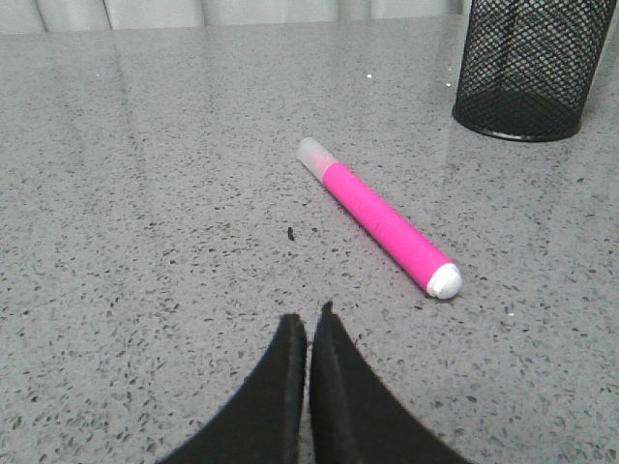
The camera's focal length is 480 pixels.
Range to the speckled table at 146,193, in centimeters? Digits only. 26
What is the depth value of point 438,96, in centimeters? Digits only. 37
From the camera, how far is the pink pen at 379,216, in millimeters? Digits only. 215
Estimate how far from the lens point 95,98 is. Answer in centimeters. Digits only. 38
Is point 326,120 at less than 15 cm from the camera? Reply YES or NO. NO
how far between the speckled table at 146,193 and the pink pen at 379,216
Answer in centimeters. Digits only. 13
